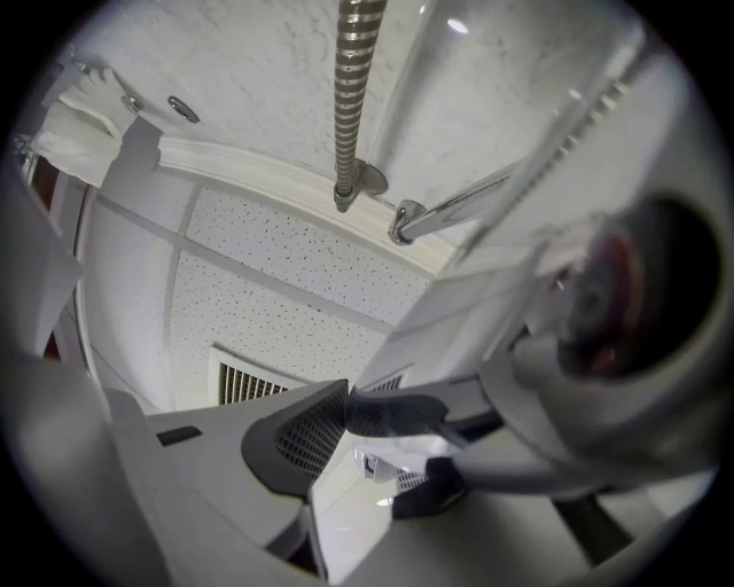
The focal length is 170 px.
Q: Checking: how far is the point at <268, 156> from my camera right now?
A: Roughly 209 mm
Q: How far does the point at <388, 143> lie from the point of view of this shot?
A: Roughly 130 mm
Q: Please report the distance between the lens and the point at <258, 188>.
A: Roughly 260 mm
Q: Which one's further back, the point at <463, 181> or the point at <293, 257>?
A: The point at <293, 257>
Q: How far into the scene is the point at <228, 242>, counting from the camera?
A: Roughly 278 mm
